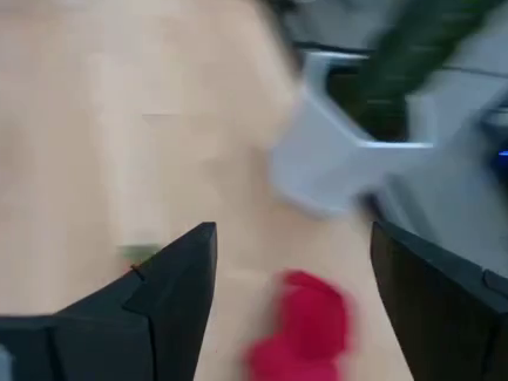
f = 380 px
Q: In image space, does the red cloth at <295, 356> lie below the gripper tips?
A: yes
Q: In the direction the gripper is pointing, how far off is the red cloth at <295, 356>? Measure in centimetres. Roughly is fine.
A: 13 centimetres
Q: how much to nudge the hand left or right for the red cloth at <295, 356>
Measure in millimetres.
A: 21 millimetres to the right
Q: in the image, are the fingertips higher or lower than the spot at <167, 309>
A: higher
